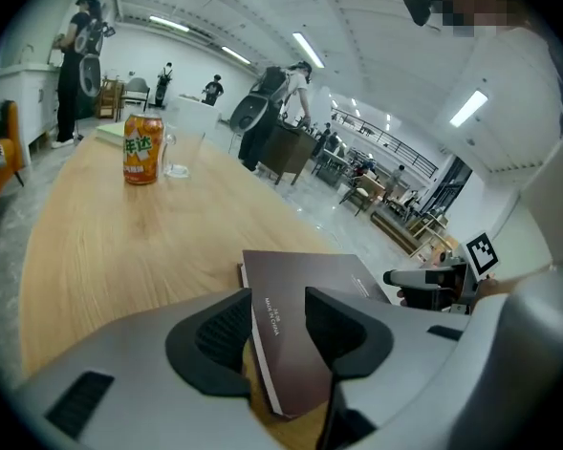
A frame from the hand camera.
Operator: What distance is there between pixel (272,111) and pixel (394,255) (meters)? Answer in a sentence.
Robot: A string stretched from pixel (272,111) to pixel (394,255) would measure 2.80 meters.
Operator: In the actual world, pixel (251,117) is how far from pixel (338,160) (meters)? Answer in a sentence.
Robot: The distance from pixel (251,117) to pixel (338,160) is 3.21 meters.
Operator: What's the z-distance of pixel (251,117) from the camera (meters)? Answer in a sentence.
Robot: Pixel (251,117) lies at roughly 1.19 meters from the camera.
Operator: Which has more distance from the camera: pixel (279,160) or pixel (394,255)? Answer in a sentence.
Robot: Between pixel (394,255) and pixel (279,160), the greater distance from the camera belongs to pixel (394,255).
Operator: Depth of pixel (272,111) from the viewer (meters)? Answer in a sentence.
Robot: The distance between the lens and pixel (272,111) is 1.29 meters.
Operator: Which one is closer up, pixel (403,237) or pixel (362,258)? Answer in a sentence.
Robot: Comparing pixel (403,237) with pixel (362,258), the nearer to the camera is pixel (362,258).
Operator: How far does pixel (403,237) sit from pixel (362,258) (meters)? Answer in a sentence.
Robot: The Euclidean distance from pixel (362,258) to pixel (403,237) measures 2.33 meters.
